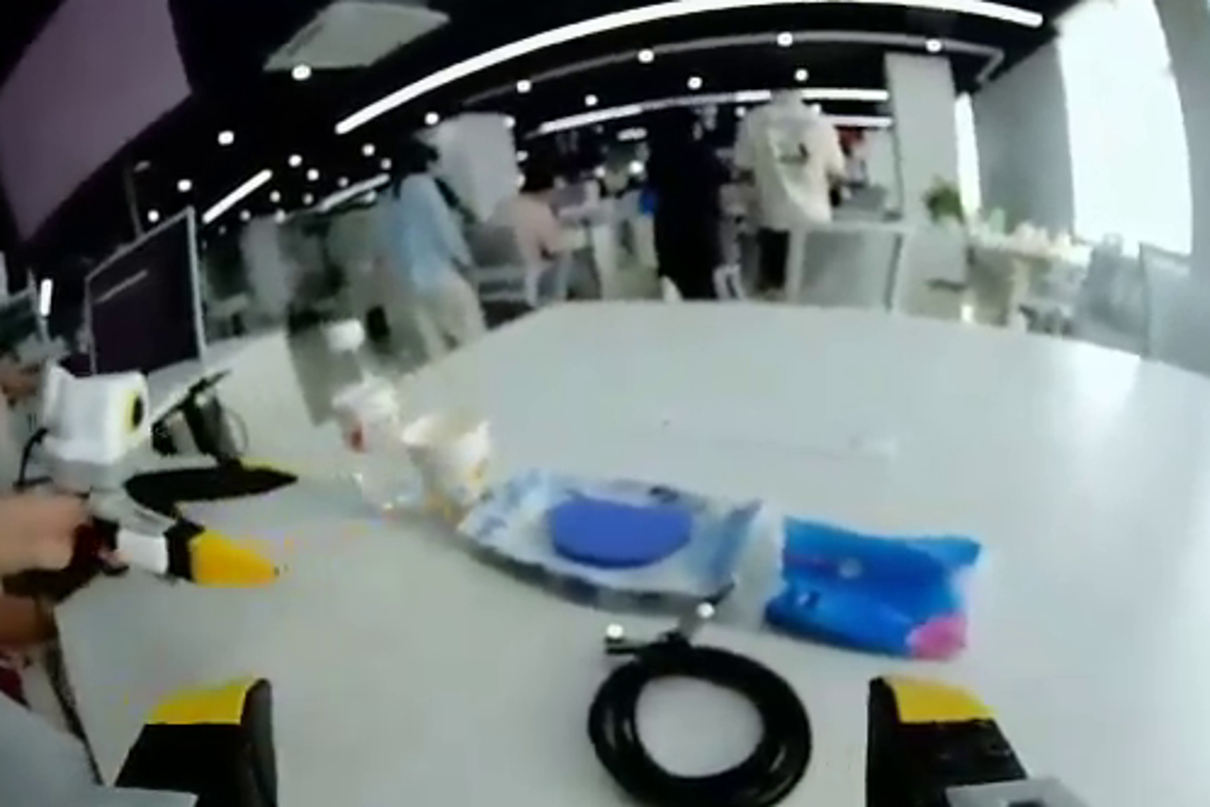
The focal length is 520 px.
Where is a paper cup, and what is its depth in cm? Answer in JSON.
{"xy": [450, 448], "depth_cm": 41.0}
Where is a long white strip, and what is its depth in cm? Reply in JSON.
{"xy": [256, 181], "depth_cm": 384.2}
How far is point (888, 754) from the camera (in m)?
0.068
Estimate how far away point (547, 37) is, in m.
3.152
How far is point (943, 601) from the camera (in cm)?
23.1
